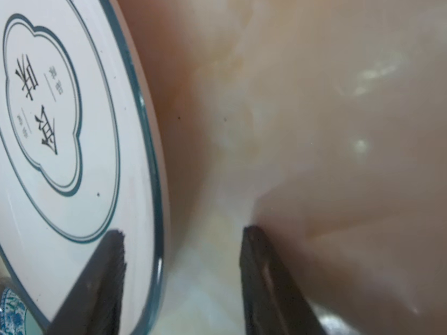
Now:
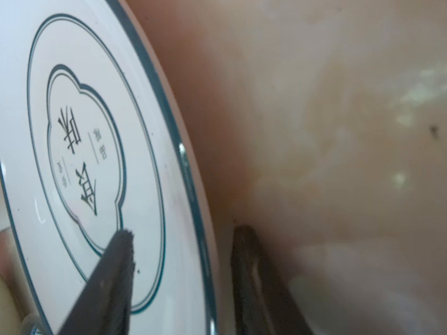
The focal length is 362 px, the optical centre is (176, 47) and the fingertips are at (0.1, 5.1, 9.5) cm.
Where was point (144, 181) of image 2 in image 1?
[97, 103]
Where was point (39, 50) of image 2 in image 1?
out of view
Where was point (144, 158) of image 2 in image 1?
[96, 80]
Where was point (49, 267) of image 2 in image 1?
[14, 223]
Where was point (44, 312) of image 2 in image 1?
[14, 271]
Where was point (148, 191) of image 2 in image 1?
[102, 112]
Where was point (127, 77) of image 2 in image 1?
[77, 4]
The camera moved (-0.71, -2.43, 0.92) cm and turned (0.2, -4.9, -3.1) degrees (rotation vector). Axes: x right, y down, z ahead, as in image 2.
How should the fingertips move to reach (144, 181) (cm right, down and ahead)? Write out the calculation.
In image 1: (97, 103)
Lens distortion: small
Corrected for the turn = (97, 103) rotated by (-0.2, 4.9, 3.1) degrees = (126, 100)
Parallax in y = 100 - 181 = -81 px
Pixels from centre = 100 - 47 = 53 px
Depth = (focal length * move down - pixels from centre * move ahead) / parallax = (362 * (-2.43) - 53 * 0.92) / (-81) = (-879.66 - 48.76) / (-81) = -928.42 / (-81) = 11.5 cm
Right of the camera ≈ -1.0 cm
Down from the camera ≈ 4.0 cm
Offset = (right, down, depth) - fingertips = (-1.0, 4.0, 11.5) - (0.1, 5.1, 9.5) = (-1.1, -1.1, 2.0) cm
Is that point where the fingertips would close? no
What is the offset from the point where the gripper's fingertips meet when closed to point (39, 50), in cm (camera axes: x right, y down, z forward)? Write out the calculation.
In image 1: out of view, so can't triangulate
Depth ≈ 16.4 cm
Right of the camera = (x - centre x) * depth / focal length = (39 - 176) * 16.4 / 362 = -6.2 cm
Down from the camera = (y - centre y) * depth / focal length = (50 - 47) * 16.4 / 362 = 0.1 cm
Offset = (right, down, depth) - fingertips = (-6.2, 0.1, 16.4) - (0.1, 5.1, 9.5) = (-6.3, -5.0, 6.9) cm
Is that point where the fingertips would close? no
